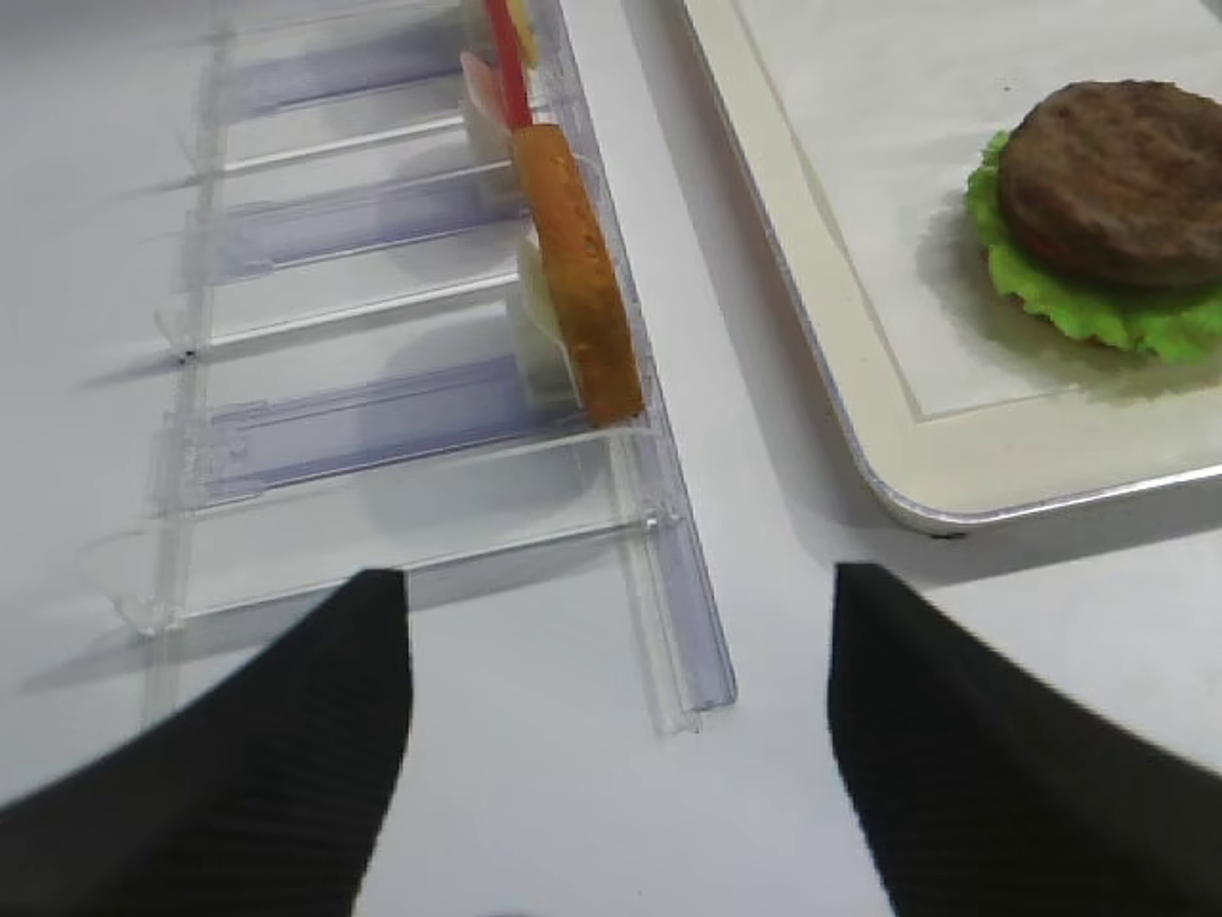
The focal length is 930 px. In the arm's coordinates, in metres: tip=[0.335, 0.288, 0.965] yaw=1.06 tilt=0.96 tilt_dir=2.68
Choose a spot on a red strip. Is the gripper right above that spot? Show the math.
Red strip: at (510, 85)
Where the gripper would land: (663, 862)
Error right in the image ~ -0.047 m
Error up in the image ~ 0.270 m
Image right, in the arm's axes = (cos(yaw), sin(yaw)) = (cos(1.06), sin(1.06)) = (0.489, 0.872)
Image up, in the arm's axes = (-sin(yaw), cos(yaw)) = (-0.872, 0.489)
Move = error right * image right + error up * image up = -0.047 * (0.489, 0.872) + 0.270 * (-0.872, 0.489) = (-0.258, 0.091) m
Target = tip + move = (0.335, 0.288) + (-0.258, 0.091) = (0.077, 0.379) m
Distance to move = sqrt((-0.258)**2 + 0.091**2) = 0.274 m
Lined up (within 0.02 m)? 0.274 >= 0.02, so no
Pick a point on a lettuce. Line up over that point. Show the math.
Lettuce: at (1173, 325)
Where the gripper would land: (663, 862)
Error right in the image ~ 0.189 m
Error up in the image ~ 0.166 m
Image right, in the arm's axes = (cos(yaw), sin(yaw)) = (cos(1.06), sin(1.06)) = (0.489, 0.872)
Image up, in the arm's axes = (-sin(yaw), cos(yaw)) = (-0.872, 0.489)
Move = error right * image right + error up * image up = 0.189 * (0.489, 0.872) + 0.166 * (-0.872, 0.489) = (-0.052, 0.246) m
Target = tip + move = (0.335, 0.288) + (-0.052, 0.246) = (0.283, 0.534) m
Distance to move = sqrt((-0.052)**2 + 0.246**2) = 0.251 m
Already lined up (within 0.02 m)? 0.251 >= 0.02, so no
